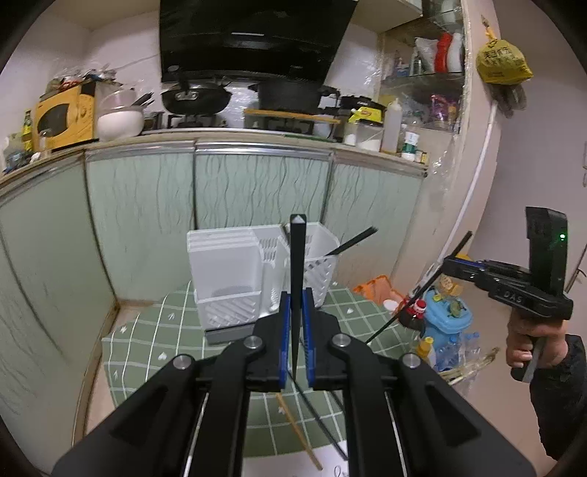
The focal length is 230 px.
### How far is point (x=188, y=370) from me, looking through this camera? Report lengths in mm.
Approximately 62 millimeters.

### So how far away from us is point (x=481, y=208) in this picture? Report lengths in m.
The depth is 0.766 meters.

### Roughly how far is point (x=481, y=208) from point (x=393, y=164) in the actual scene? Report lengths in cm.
It's about 50.4 centimeters.

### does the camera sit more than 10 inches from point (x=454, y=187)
Yes

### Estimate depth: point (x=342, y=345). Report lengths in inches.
I'd say 2.9 inches.

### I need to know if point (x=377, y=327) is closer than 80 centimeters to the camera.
Yes

